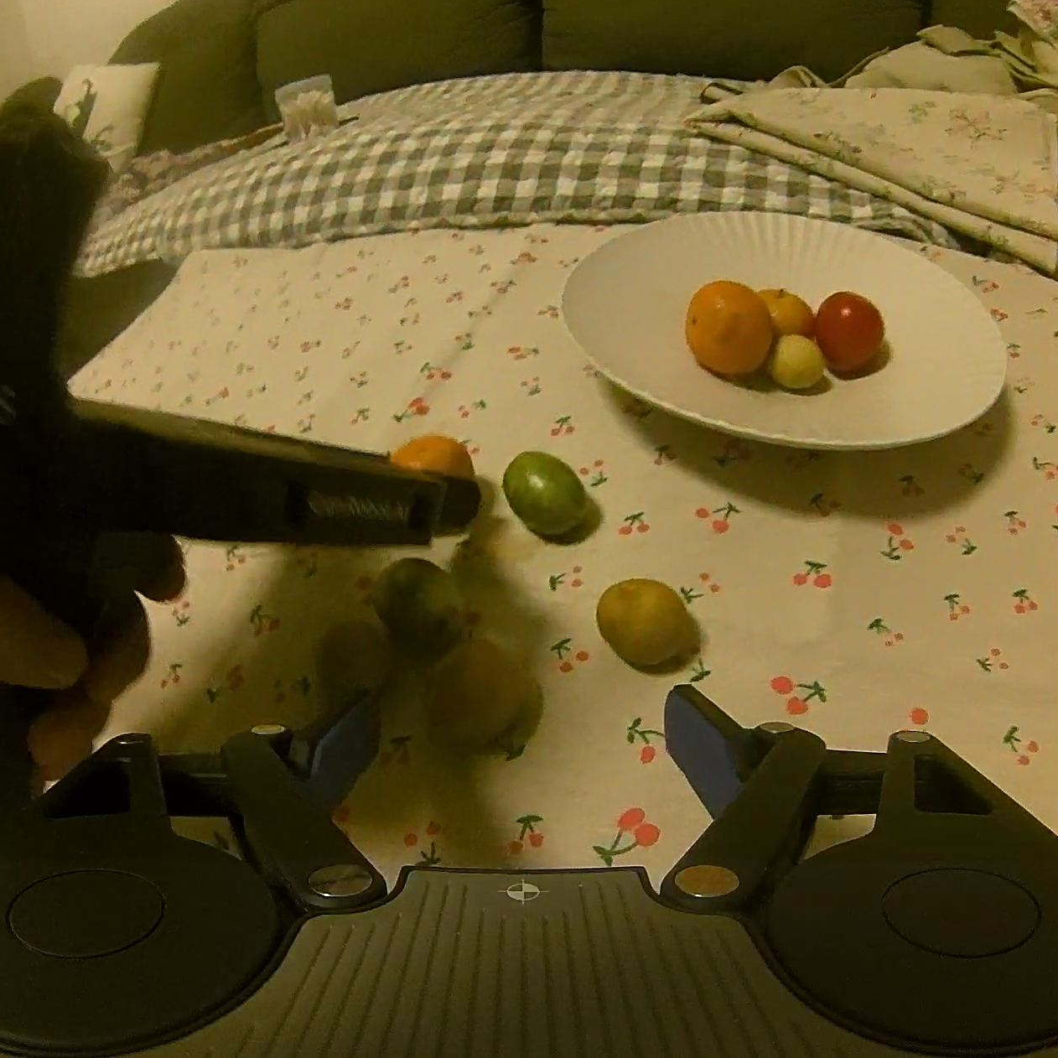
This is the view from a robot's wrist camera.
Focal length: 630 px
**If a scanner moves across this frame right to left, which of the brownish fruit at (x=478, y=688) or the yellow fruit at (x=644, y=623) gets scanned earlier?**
The yellow fruit

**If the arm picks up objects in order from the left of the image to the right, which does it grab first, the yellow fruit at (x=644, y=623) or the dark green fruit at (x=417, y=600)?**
The dark green fruit

